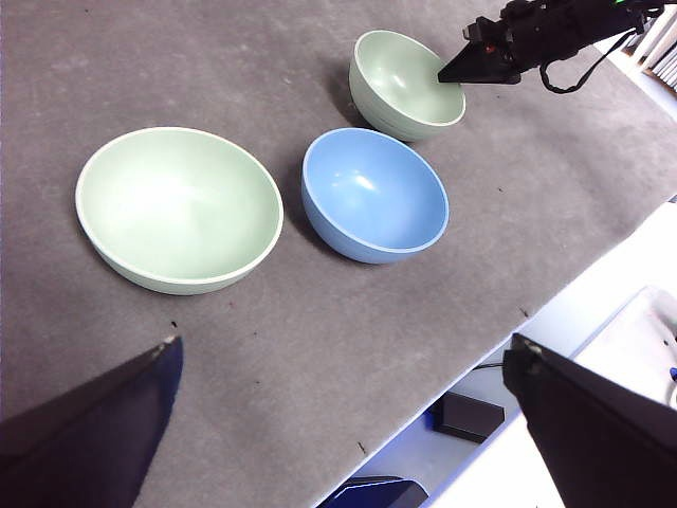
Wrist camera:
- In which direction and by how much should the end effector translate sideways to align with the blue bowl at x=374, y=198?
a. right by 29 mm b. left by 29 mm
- a. right by 29 mm
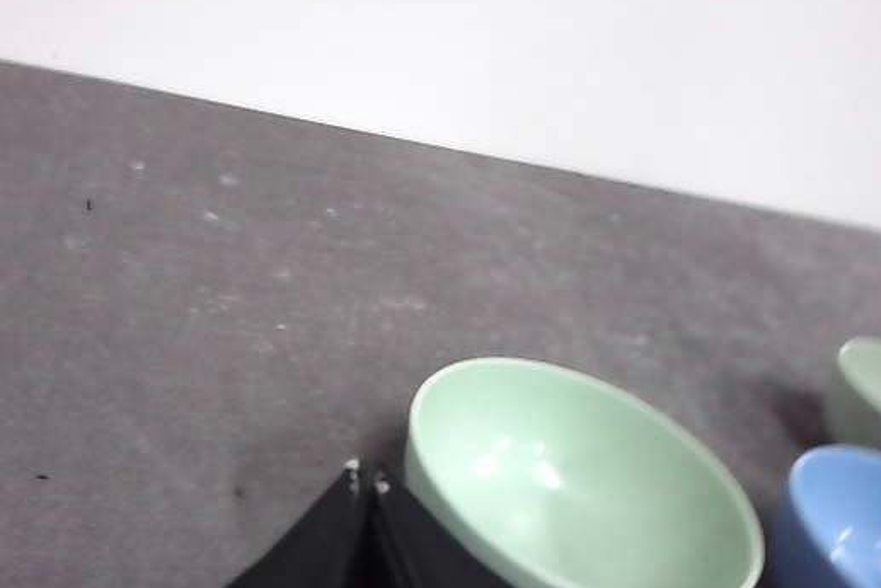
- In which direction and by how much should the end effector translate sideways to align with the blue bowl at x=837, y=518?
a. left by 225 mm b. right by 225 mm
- b. right by 225 mm
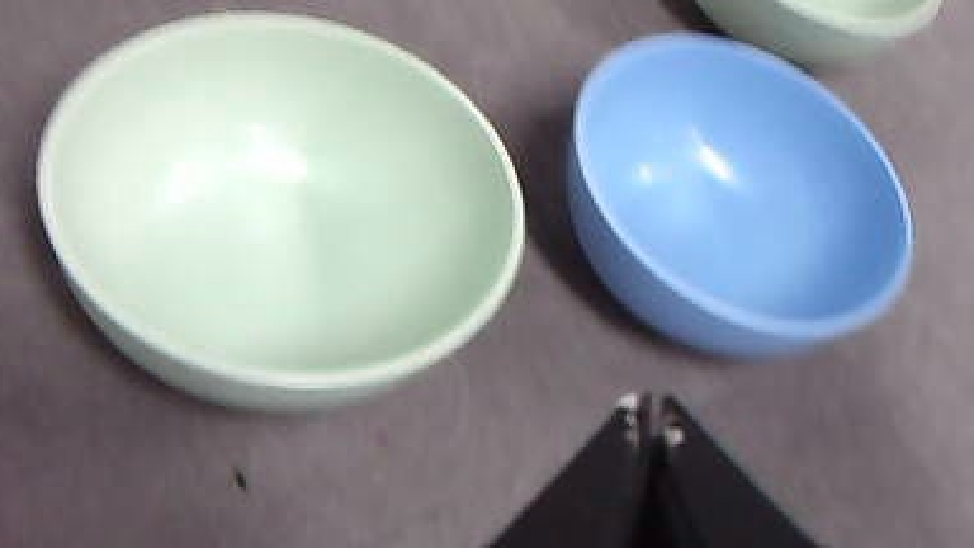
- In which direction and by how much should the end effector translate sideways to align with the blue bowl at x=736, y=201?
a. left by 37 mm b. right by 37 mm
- b. right by 37 mm
